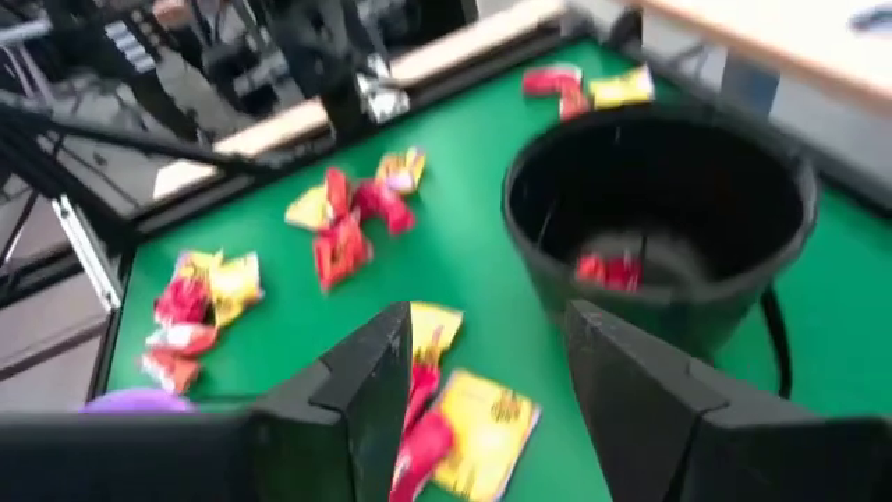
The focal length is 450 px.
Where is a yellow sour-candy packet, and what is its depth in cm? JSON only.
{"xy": [435, 318], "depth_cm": 40.2}
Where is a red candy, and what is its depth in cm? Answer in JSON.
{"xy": [184, 300], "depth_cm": 49.3}
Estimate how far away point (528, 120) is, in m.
0.570
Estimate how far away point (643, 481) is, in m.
0.073
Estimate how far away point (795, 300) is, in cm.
33.9
